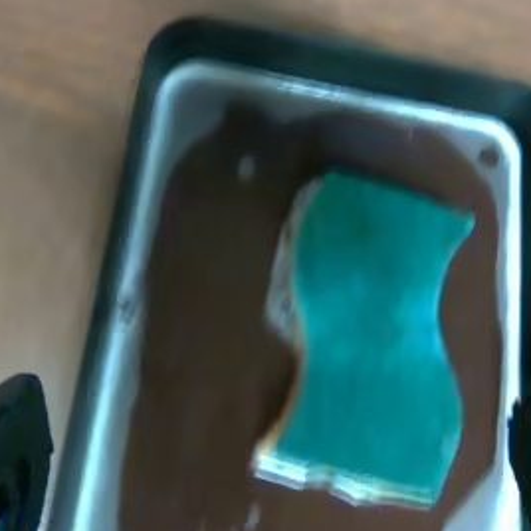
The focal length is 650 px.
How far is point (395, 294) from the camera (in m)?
0.258
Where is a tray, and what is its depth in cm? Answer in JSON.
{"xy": [218, 62], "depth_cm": 28.7}
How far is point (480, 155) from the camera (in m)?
0.303
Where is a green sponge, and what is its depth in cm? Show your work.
Pixel: (363, 440)
Opposite edges: (352, 500), (385, 184)
Size in the image = sqrt((385 - 352)^2 + (500 - 184)^2) = 318 px
Real size ≈ 12.3 cm
Depth = focal length * real size / size in the image = 650 * 12.3 / 318 = 25.1 cm
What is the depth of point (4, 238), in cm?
26.2
